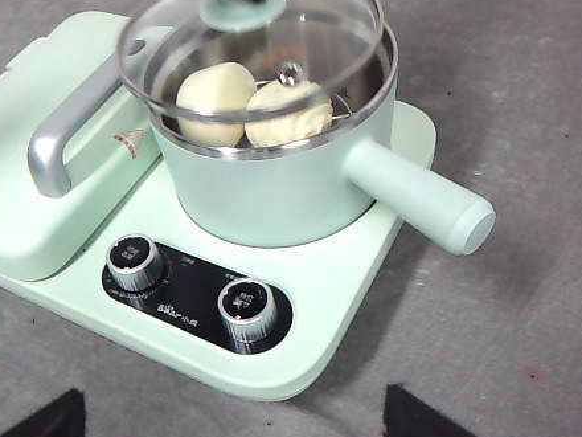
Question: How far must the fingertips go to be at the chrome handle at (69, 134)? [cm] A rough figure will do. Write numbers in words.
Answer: Thirty centimetres.

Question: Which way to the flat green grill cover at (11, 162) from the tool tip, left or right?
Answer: Left.

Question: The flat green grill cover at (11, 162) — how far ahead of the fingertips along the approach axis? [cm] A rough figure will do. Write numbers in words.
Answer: Thirty-two centimetres.

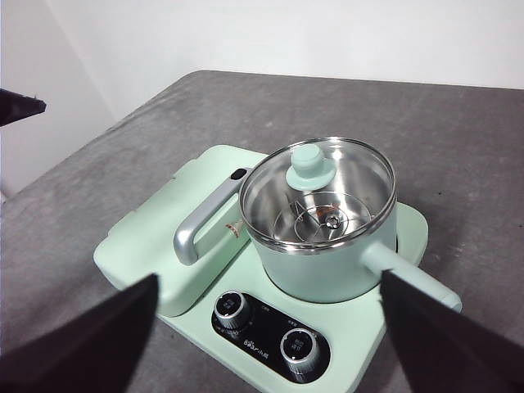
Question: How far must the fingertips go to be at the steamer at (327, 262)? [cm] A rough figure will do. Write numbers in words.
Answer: Twenty-one centimetres.

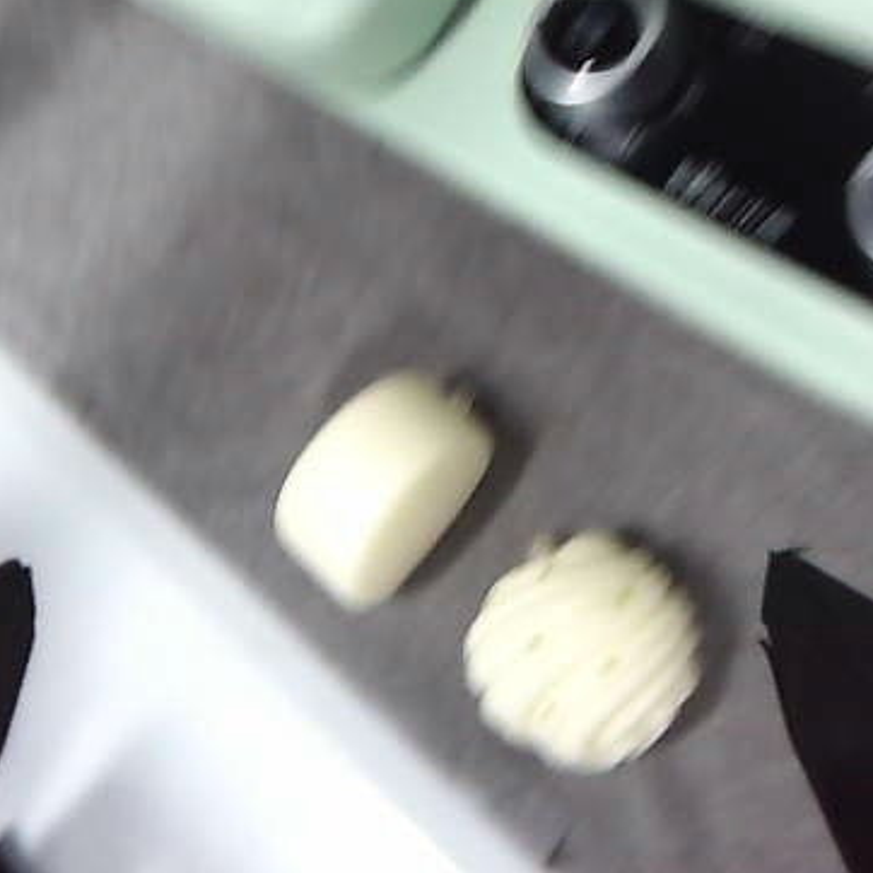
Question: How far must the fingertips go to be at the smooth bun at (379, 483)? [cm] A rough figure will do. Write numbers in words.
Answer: Seventeen centimetres.

